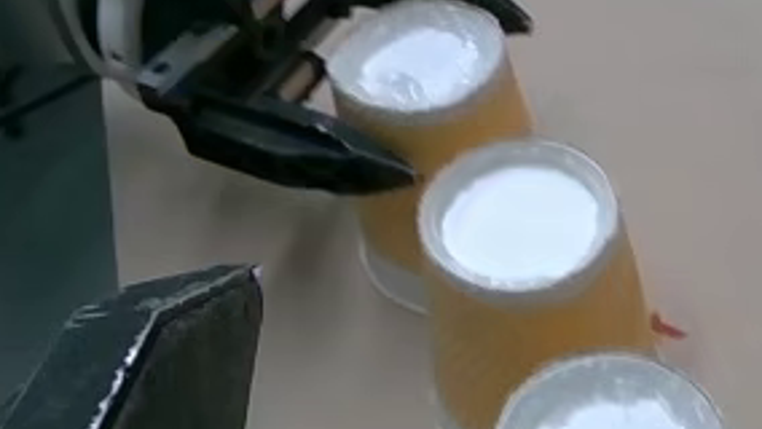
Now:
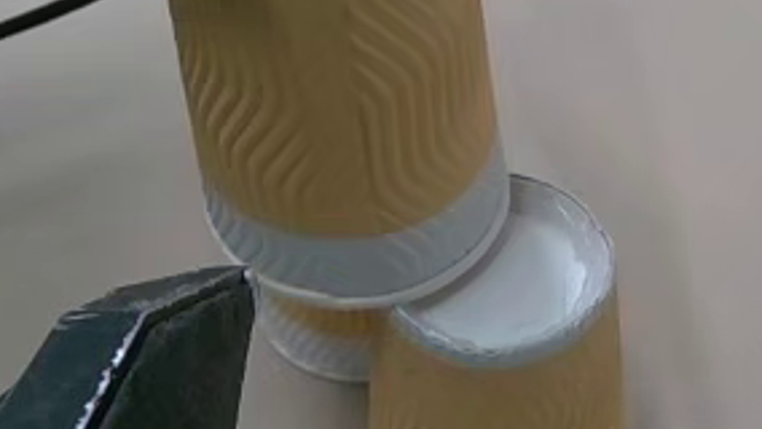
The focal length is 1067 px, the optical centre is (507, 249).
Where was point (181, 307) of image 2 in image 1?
on the gripper
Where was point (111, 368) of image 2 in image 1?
on the gripper
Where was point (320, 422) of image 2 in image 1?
out of view
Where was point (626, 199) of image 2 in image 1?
out of view
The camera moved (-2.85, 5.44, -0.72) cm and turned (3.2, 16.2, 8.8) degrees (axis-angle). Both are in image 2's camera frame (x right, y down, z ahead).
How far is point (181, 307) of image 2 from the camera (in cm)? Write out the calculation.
In image 1: it moves with the camera, so can't triangulate
Depth by eye ~ 8.3 cm
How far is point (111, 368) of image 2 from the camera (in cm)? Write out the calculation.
In image 1: it moves with the camera, so can't triangulate
Depth by eye ~ 7.0 cm
